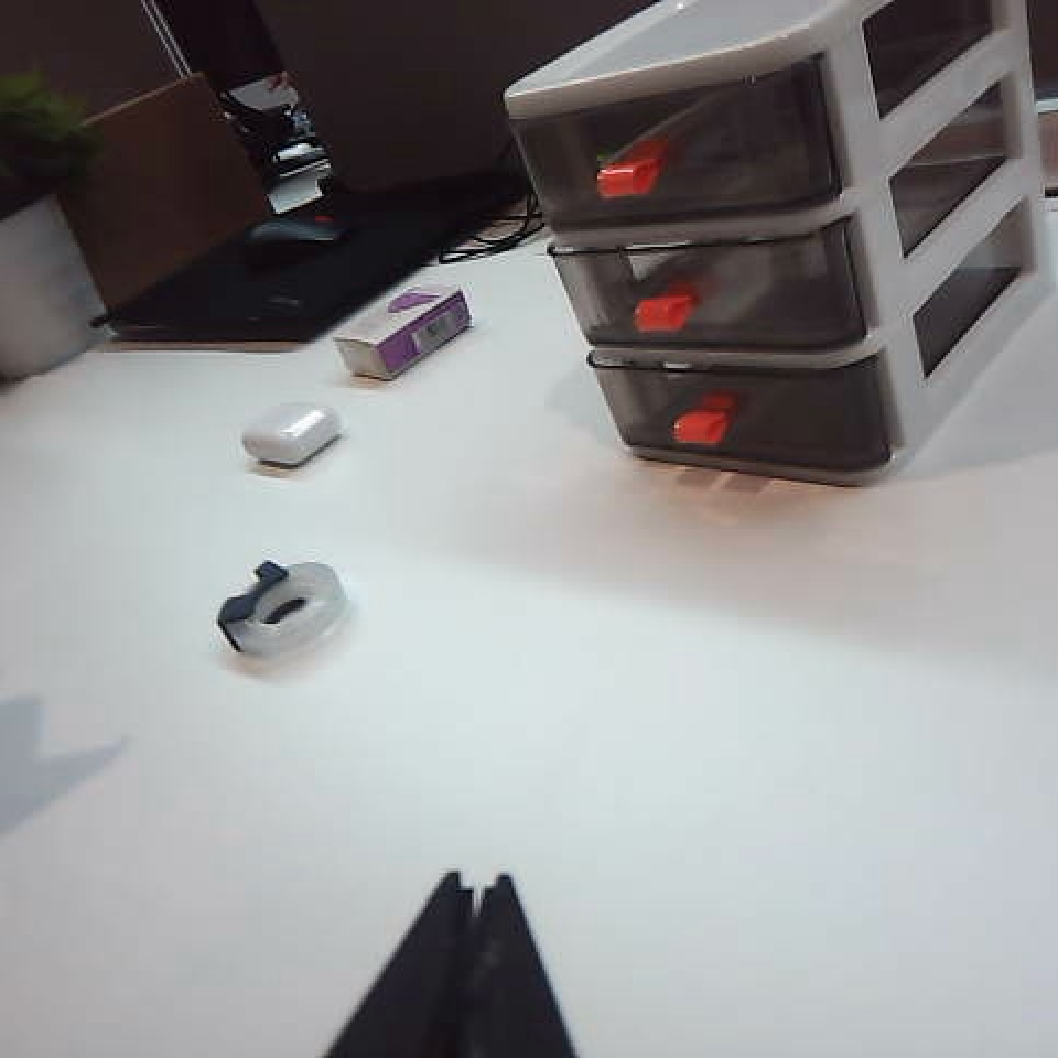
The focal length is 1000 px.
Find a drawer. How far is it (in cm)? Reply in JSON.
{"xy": [746, 144], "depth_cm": 31.7}
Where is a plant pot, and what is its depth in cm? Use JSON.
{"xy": [16, 292], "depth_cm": 95.5}
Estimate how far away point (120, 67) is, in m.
1.195
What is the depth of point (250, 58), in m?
1.412
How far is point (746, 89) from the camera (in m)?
0.303
